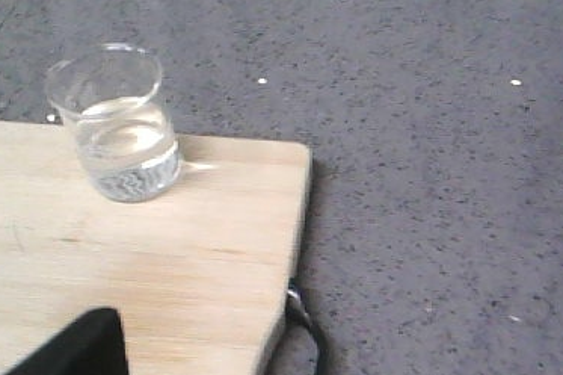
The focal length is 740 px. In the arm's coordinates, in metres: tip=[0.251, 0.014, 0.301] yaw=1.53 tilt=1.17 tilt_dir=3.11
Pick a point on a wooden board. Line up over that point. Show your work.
Wooden board: pixel (2, 244)
Going straight down, the gripper lands: below the image
Offset right in the image ≈ -0.170 m
Offset up in the image ≈ 0.156 m
Image right, in the arm's axes = (cos(yaw), sin(yaw)) = (cos(1.53), sin(1.53)) = (0.041, 0.999)
Image up, in the arm's axes = (-sin(yaw), cos(yaw)) = (-0.999, 0.041)
Move = offset right × image right + offset up × image up = -0.170 × (0.041, 0.999) + 0.156 × (-0.999, 0.041) = (-0.163, -0.163) m
New position = tip + move = (0.251, 0.014) + (-0.163, -0.163) = (0.088, -0.149) m
Distance to move = √((-0.163)² + (-0.163)²) = 0.231 m
Lined up already (within 0.02 m)? 0.231 ≥ 0.02, so no
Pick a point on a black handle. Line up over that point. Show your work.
Black handle: pixel (298, 315)
Going straight down, the gripper lands: below the image
Offset right in the image ≈ -0.035 m
Offset up in the image ≈ 0.124 m
Image right, in the arm's axes = (cos(yaw), sin(yaw)) = (cos(1.53), sin(1.53)) = (0.041, 0.999)
Image up, in the arm's axes = (-sin(yaw), cos(yaw)) = (-0.999, 0.041)
Move = offset right × image right + offset up × image up = -0.035 × (0.041, 0.999) + 0.124 × (-0.999, 0.041) = (-0.125, -0.030) m
New position = tip + move = (0.251, 0.014) + (-0.125, -0.030) = (0.126, -0.016) m
Distance to move = √((-0.125)² + (-0.030)²) = 0.129 m
Lined up already (within 0.02 m)? 0.129 ≥ 0.02, so no
